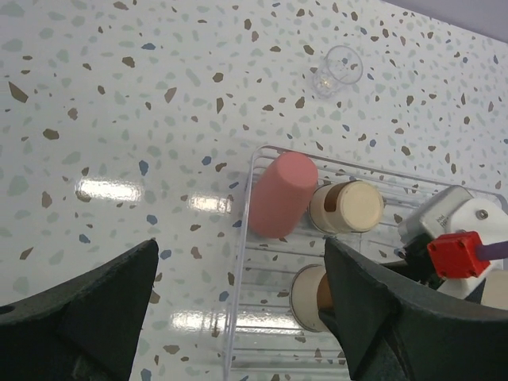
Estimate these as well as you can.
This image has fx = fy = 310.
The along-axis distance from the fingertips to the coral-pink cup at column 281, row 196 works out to 0.151 metres.
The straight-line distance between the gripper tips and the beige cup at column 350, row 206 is 0.267 metres.
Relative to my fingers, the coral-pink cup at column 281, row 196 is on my right.
